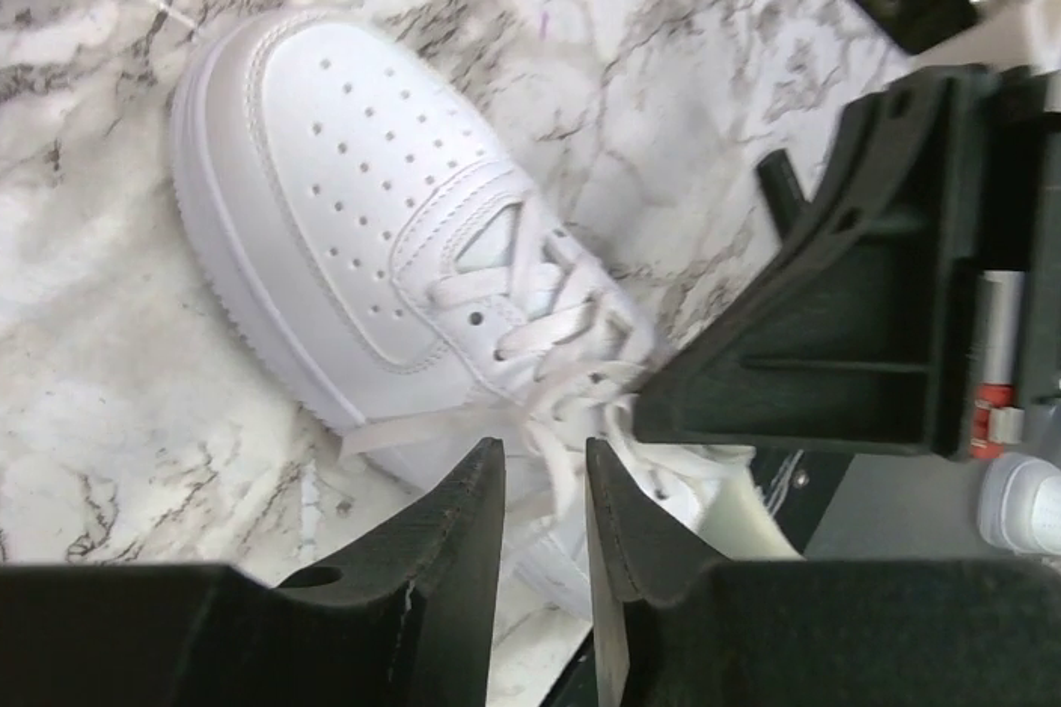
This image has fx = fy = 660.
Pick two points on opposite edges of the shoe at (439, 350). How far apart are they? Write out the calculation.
Real size: about 10.1 cm
Opposite edges: (339, 433), (573, 240)
Size in pixels = sqrt((573 - 339)^2 + (433 - 240)^2) = 303 px
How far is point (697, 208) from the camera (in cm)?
35.1
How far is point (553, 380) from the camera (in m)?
0.20
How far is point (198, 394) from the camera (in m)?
0.21
